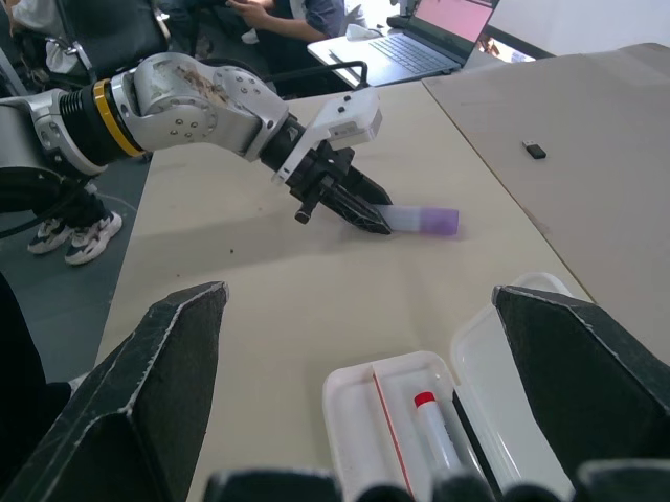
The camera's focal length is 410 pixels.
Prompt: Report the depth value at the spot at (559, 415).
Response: 78 millimetres.

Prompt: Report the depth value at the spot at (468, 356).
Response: 266 millimetres.

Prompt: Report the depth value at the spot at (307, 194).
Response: 354 millimetres.

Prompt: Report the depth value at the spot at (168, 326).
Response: 70 millimetres.

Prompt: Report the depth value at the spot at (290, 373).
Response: 291 millimetres.

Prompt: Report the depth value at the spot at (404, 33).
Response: 1187 millimetres.

